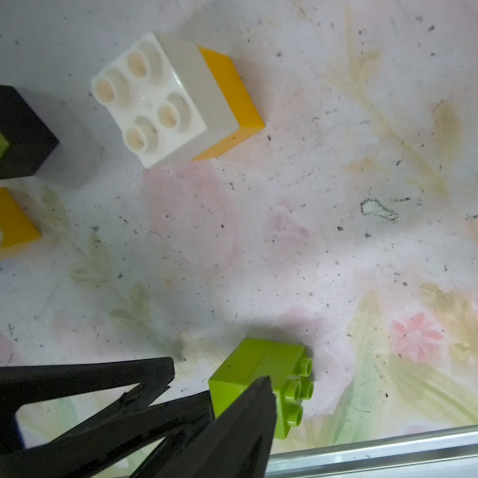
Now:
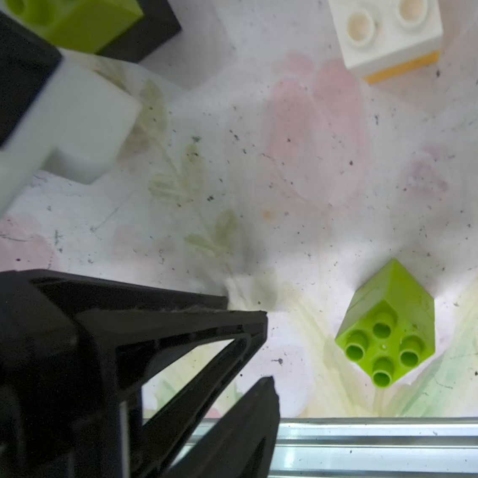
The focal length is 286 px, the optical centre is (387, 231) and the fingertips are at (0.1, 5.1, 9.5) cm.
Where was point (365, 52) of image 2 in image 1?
[154, 153]
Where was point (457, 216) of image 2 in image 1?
[324, 256]
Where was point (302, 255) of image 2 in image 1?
[207, 312]
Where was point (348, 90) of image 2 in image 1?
[202, 166]
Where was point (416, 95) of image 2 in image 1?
[257, 159]
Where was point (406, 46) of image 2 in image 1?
[184, 143]
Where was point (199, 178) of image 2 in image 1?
[107, 261]
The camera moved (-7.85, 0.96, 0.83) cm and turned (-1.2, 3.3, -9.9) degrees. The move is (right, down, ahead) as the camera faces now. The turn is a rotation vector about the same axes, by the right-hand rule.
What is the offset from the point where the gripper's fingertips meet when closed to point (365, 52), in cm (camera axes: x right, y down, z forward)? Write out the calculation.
Same point in image 1: (154, 153)
Lens distortion: small
Without the rotation = (154, 153) rotated by (1.2, -3.3, 9.9) degrees = (142, 100)
Disparity in x = 142 − 365 = -223 px
Pixels from centre = 142 − 387 = -245 px
Depth = (focal length × move right − pixels from centre × move ahead) / disparity = (286 × (-7.85) − (-245) × 0.83) / (-223) = (-2245.1 − (-203.35)) / (-223) = -2041.75 / (-223) = 9.2 cm
Right of the camera ≈ -0.7 cm
Down from the camera ≈ -5.4 cm
From the fingertips = (right, down, depth) − fingertips = (-0.7, -5.4, 9.2) − (0.1, 5.1, 9.5) = (-0.8, -10.5, -0.3) cm
Between the fingers? no
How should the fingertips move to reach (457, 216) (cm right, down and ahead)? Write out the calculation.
Same point in image 1: (324, 256)
Lens distortion: small
Without the rotation = (324, 256) rotated by (1.2, -3.3, 9.9) degrees = (304, 238)
Disparity in x = 304 − 457 = -153 px
Pixels from centre = 304 − 387 = -83 px
Depth = (focal length × move right − pixels from centre × move ahead) / disparity = (286 × (-7.85) − (-83) × 0.83) / (-153) = (-2245.1 − (-68.89)) / (-153) = -2176.21 / (-153) = 14.2 cm
Right of the camera = (x − centre x) × depth / focal length = (457 − 387) × 14.2 / 286 = 3.5 cm
Down from the camera = (y − centre y) × depth / focal length = (216 − 231) × 14.2 / 286 = -0.7 cm
From the fingertips = (right, down, depth) − fingertips = (3.5, -0.7, 14.2) − (0.1, 5.1, 9.5) = (3.4, -5.8, 4.7) cm
Between the fingers? no
